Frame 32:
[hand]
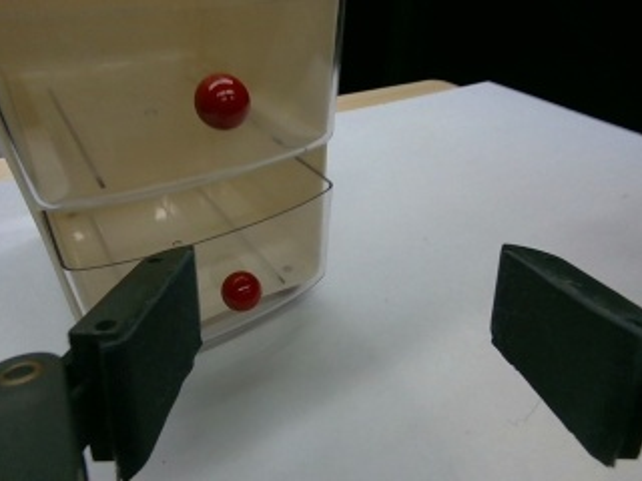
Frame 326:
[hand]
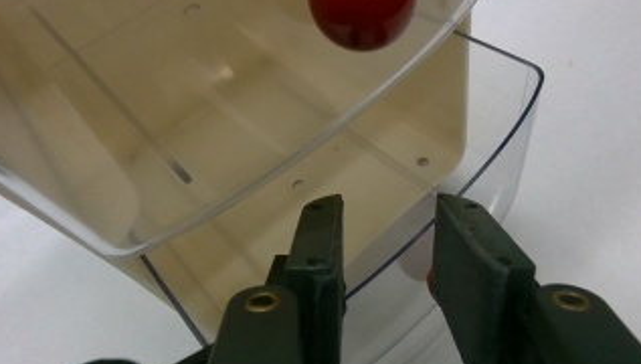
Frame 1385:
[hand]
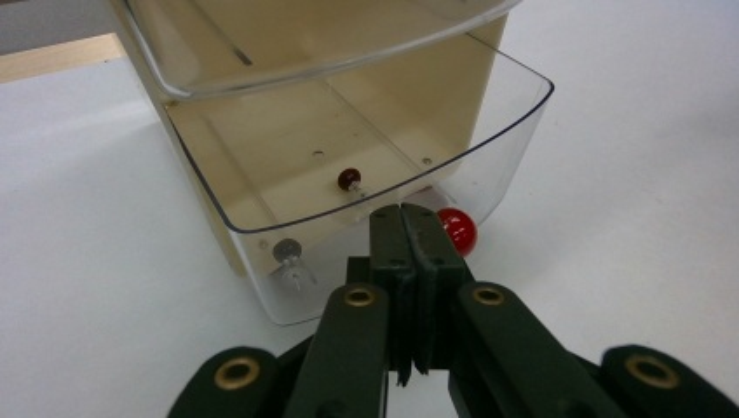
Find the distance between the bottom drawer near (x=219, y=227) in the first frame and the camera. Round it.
The depth is 0.29 metres.

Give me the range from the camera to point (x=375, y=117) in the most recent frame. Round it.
It's 0.23 metres away.

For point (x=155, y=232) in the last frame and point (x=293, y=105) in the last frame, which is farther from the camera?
Point (x=293, y=105) in the last frame is deeper.

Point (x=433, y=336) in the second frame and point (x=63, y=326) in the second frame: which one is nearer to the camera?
Going with point (x=433, y=336) in the second frame.

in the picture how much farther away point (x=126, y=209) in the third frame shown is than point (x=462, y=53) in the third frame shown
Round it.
By about 0.03 metres.

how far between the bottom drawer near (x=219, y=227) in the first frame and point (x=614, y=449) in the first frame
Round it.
Roughly 0.25 metres.

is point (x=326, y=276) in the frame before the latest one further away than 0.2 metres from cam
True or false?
false

